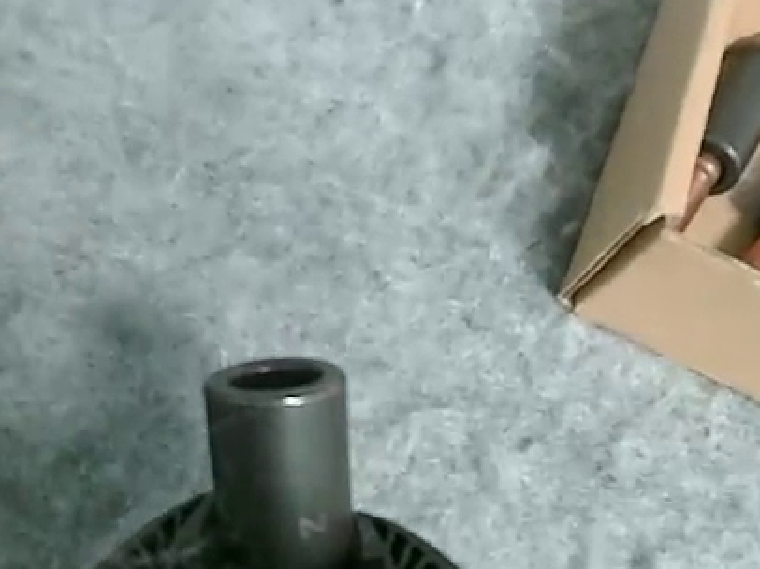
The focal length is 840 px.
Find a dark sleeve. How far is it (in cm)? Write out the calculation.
Location: (276, 461)
Endpoints: (213, 504), (351, 498)
Span in the image = √((351 - 213)² + (504 - 498)²) = 138 px
Real span ≈ 1.8 cm
Distance from the camera = focal length · real span / span in the image = 840 · 1.8 / 138 = 11.0 cm
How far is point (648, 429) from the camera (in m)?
0.18
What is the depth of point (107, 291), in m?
0.17
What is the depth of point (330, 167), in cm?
18.7
